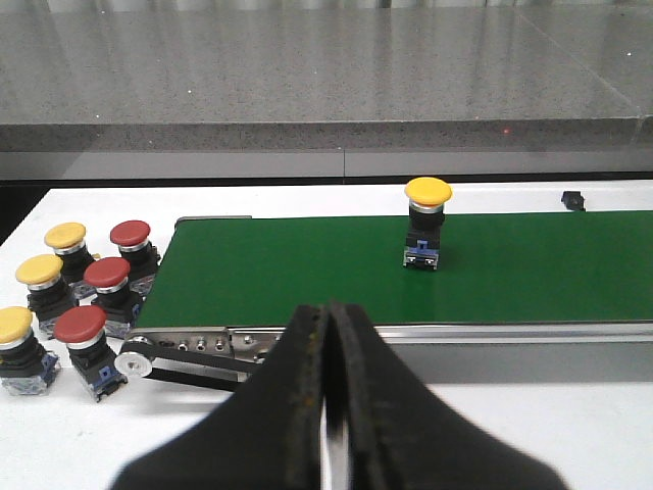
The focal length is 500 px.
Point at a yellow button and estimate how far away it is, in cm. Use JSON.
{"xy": [430, 191], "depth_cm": 40.7}
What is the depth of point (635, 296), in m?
0.406
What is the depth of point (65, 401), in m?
0.424
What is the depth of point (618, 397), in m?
0.413
